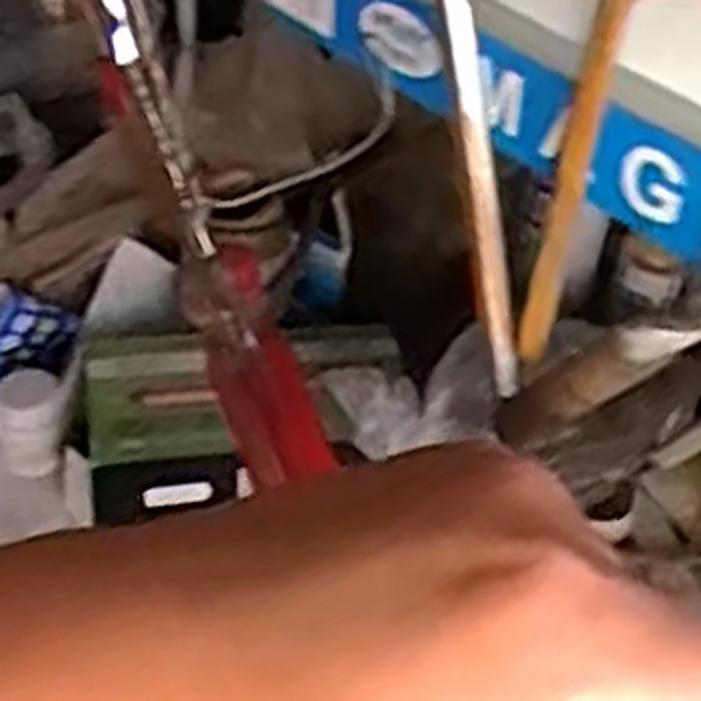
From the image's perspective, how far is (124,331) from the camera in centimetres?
70.4

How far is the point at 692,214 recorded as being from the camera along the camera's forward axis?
0.209m

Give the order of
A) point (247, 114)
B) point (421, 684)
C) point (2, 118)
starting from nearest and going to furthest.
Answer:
point (421, 684), point (247, 114), point (2, 118)

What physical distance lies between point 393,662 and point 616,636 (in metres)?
0.033

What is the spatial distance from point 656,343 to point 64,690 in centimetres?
11.0

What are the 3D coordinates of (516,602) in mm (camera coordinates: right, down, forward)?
(24, 37, 196)

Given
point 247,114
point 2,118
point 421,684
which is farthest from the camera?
point 2,118

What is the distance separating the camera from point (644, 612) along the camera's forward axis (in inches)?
7.92

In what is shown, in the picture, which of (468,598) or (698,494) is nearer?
(468,598)

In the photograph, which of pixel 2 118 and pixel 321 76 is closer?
pixel 321 76

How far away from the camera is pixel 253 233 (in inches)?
26.75

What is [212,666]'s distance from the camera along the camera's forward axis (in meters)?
0.209

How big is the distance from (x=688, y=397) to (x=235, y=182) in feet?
0.874

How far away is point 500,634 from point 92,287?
570 mm

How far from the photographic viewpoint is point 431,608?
19.9 centimetres

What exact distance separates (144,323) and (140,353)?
0.88 inches

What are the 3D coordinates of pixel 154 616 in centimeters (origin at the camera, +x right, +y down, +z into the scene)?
(-3.1, 4.2, 21.8)

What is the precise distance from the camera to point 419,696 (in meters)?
0.198

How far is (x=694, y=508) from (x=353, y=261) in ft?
0.753

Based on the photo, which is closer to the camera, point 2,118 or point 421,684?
point 421,684

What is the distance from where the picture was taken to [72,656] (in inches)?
8.68

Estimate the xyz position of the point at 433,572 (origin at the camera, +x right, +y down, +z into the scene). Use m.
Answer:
(0.013, 0.033, 0.202)

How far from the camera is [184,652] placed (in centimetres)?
21.2
